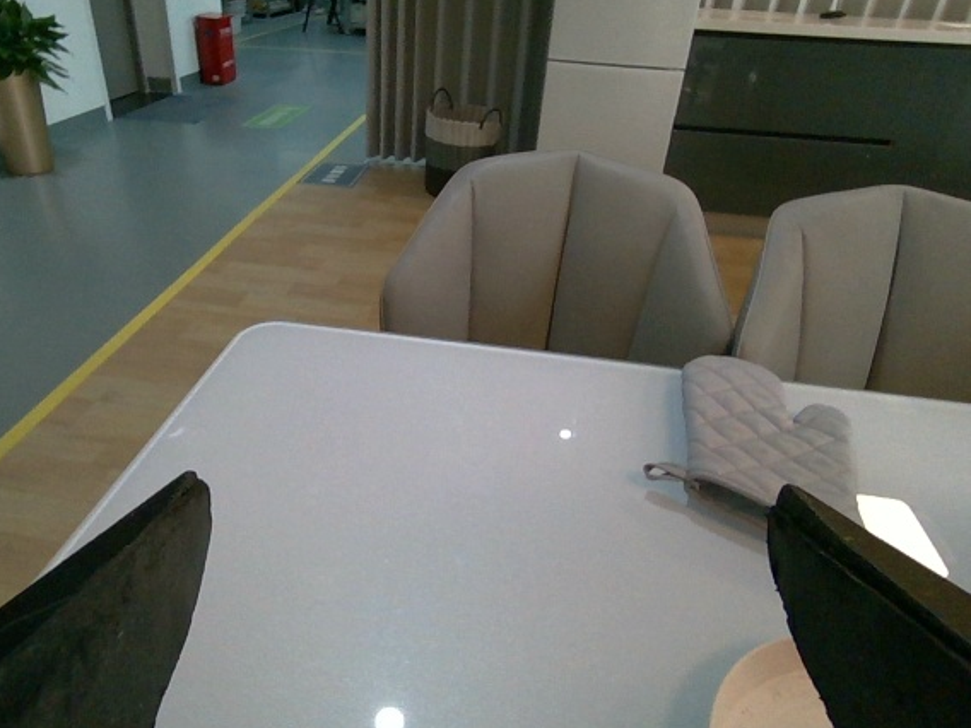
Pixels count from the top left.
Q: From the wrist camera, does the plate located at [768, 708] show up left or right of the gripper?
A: right
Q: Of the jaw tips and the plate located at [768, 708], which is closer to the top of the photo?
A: the jaw tips
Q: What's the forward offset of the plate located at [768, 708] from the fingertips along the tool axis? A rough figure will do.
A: 0.18 metres
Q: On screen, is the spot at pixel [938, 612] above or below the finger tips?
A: below
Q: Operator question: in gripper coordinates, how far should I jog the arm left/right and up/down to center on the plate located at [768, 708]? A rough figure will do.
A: 0.21 metres right, then 0.34 metres down
